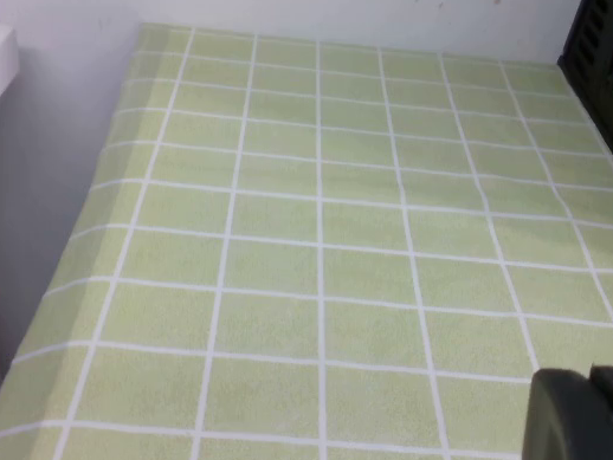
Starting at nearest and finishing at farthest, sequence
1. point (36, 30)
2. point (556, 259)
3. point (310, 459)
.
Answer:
1. point (310, 459)
2. point (556, 259)
3. point (36, 30)

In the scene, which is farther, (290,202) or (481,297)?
(290,202)

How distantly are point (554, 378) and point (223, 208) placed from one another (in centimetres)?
29.2

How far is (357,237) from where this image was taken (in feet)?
1.250

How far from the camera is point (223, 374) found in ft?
0.978

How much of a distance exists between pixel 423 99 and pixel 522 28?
124 mm

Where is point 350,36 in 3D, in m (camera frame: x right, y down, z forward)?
(0.035, -0.153, 0.570)

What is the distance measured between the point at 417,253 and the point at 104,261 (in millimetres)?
157

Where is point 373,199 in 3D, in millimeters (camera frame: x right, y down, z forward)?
(38, -18, 410)

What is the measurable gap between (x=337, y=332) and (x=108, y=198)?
5.77 inches

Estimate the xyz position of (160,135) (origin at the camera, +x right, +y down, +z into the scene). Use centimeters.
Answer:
(-8.8, -5.7, 43.6)

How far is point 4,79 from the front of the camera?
50.0cm

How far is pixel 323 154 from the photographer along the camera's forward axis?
17.38 inches

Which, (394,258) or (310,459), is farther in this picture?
(394,258)

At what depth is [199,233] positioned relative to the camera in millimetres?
368

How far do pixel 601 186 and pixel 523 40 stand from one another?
17.8cm

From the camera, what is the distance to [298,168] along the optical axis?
425 mm

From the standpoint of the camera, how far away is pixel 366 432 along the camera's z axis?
28.4 centimetres

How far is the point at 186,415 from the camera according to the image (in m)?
0.281

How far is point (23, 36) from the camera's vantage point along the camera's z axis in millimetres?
560

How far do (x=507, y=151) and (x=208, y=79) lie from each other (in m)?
0.206

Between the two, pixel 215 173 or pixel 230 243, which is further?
pixel 215 173

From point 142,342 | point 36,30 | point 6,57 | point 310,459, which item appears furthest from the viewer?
point 36,30
